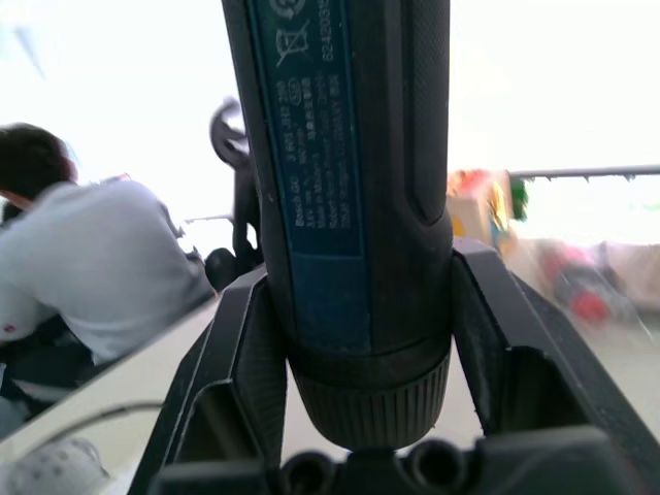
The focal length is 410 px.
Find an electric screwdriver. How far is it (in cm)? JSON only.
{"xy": [342, 77], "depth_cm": 5.8}
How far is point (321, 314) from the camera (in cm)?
7.4
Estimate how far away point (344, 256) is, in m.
0.068
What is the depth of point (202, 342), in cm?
6.9
